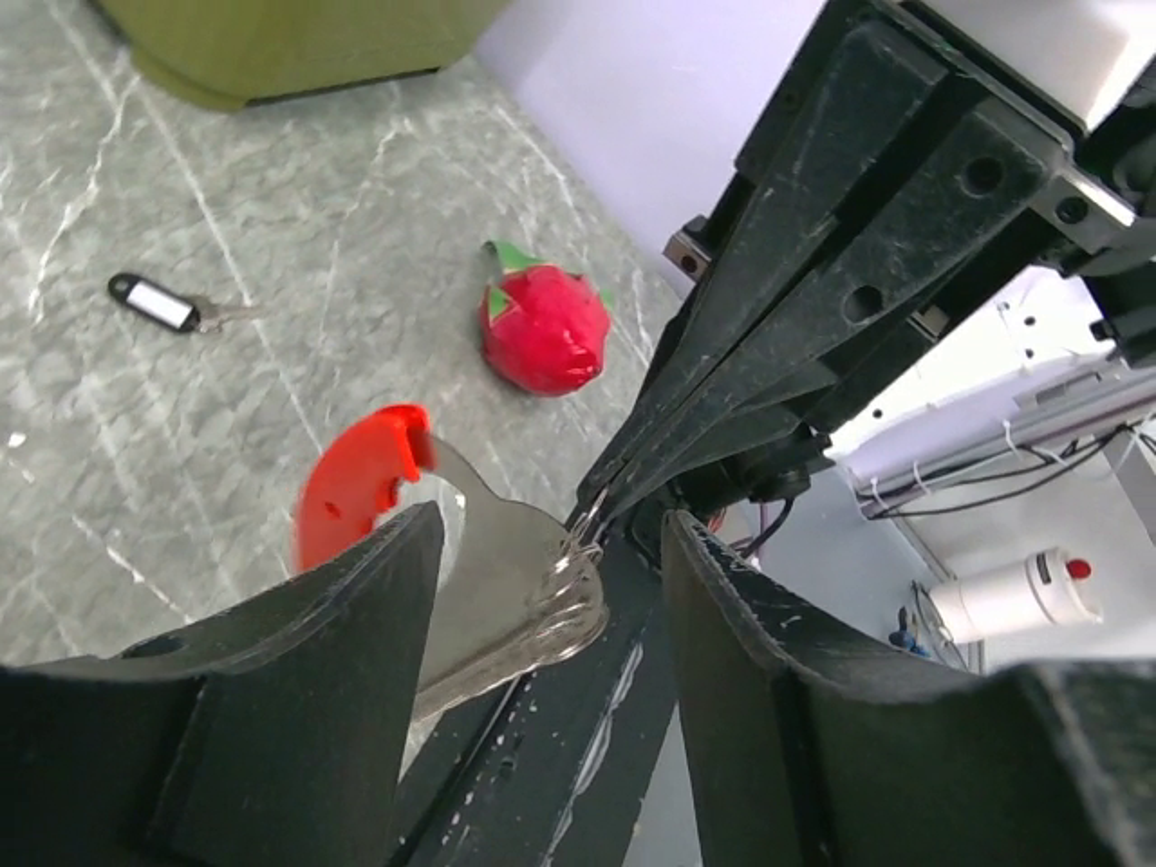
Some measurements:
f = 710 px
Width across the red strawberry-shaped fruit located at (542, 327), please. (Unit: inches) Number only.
3.8
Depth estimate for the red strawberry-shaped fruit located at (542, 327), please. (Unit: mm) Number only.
493
